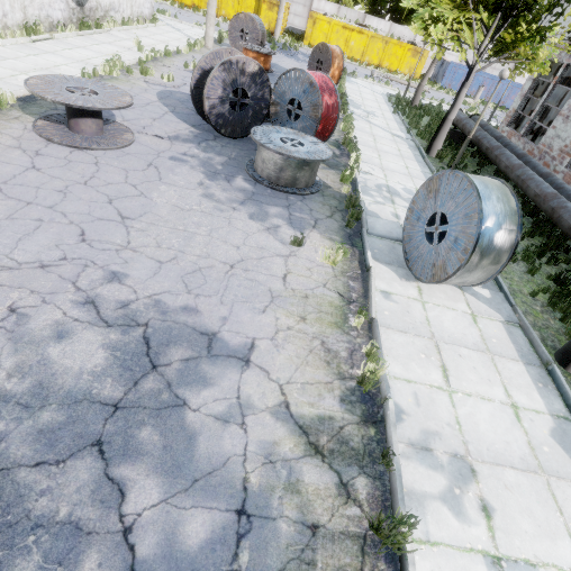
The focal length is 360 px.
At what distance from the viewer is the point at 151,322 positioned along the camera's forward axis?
4728mm

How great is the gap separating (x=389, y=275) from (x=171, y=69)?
13.9m

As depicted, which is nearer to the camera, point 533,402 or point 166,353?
point 166,353

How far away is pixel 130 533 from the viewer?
2.93m

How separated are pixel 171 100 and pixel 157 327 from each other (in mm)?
10214

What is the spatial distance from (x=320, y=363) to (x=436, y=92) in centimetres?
3668

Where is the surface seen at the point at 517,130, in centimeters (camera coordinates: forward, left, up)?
(1973, -1269, 841)

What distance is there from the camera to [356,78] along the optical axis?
89.2ft

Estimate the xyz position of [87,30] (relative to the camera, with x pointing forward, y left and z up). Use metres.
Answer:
(16.38, 8.64, 11.07)

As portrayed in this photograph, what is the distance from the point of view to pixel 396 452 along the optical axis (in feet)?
12.8

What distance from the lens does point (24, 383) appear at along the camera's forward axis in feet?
12.2

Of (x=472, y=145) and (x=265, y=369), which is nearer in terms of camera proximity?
(x=265, y=369)

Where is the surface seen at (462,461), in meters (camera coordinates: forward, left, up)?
(4.17, -2.12, -2.11)

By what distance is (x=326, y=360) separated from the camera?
492cm

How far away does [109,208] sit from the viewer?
6514mm

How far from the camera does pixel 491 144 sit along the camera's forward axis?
13822 mm

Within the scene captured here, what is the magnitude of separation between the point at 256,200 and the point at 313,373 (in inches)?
185

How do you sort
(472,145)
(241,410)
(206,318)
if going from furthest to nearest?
(472,145) > (206,318) > (241,410)

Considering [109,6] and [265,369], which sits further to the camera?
[109,6]

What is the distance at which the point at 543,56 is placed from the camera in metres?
11.6

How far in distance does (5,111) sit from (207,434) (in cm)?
916

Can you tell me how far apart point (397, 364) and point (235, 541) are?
315 cm

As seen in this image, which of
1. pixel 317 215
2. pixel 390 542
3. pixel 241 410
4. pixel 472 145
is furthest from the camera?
pixel 472 145
